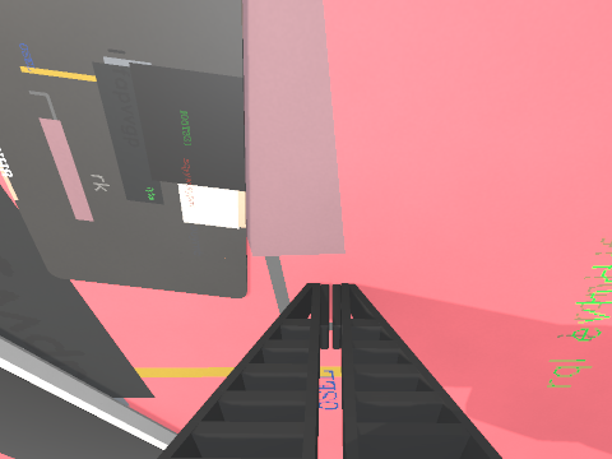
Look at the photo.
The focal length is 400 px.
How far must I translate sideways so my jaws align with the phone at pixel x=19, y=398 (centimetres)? 11.0 cm to the left
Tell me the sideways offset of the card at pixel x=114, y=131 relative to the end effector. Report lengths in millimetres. 44 mm to the left
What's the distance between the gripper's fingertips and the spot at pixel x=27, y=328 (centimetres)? approximately 9.9 cm
